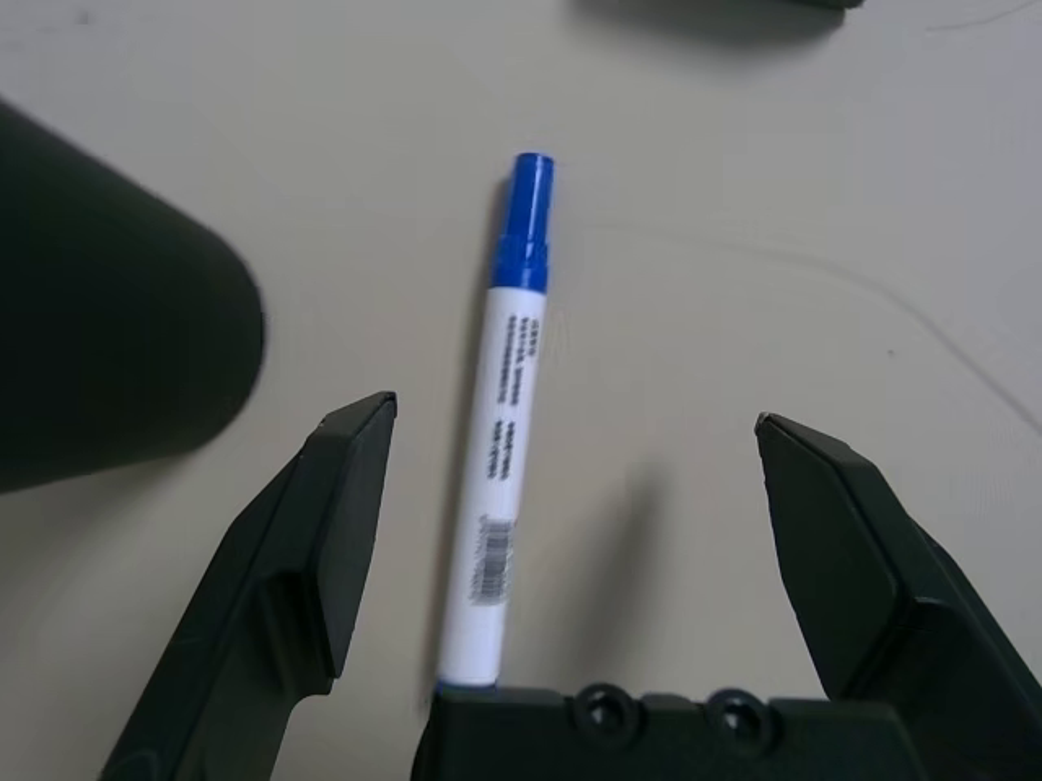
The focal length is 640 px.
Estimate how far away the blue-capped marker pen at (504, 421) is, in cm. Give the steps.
Actual span: about 1.3 cm
Endpoints: (471, 417), (529, 424)
Apparent span = sqrt((529 - 471)^2 + (424 - 417)^2) = 58 px
Depth = focal length * actual span / apparent span = 640 * 1.3 / 58 = 14.3 cm
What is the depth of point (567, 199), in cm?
15.8
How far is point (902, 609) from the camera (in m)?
0.073
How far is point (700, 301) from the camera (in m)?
0.154
